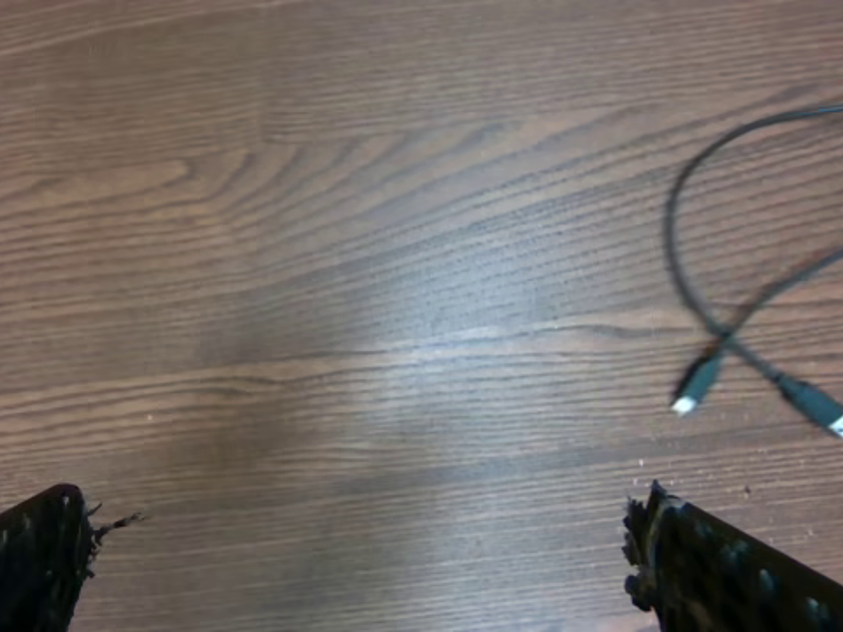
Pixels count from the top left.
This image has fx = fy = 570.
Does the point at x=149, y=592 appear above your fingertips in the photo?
No.
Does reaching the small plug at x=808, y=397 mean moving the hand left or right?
Going by the photo, right.
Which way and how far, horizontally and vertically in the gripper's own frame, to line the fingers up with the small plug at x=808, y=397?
Go 9.7 in to the right and 4.2 in down.
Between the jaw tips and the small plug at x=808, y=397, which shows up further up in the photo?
The small plug at x=808, y=397 is further up in the photo.
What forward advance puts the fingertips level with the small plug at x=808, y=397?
Looks like 7.6 in.
